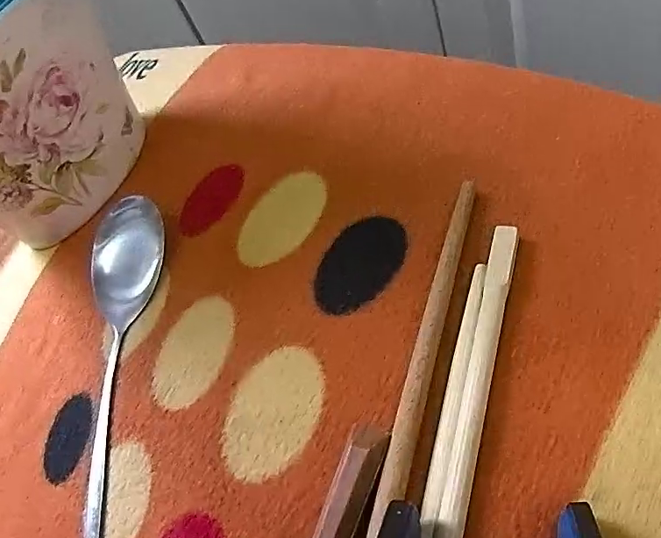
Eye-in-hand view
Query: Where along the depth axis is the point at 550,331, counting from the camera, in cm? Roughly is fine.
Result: 13 centimeters
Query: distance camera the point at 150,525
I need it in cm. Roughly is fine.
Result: 15 centimeters
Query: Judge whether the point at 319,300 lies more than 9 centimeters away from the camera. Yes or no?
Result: Yes
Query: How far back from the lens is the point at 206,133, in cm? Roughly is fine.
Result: 25 centimeters
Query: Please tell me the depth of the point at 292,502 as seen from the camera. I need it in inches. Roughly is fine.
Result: 5 inches
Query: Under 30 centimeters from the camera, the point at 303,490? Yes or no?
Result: Yes
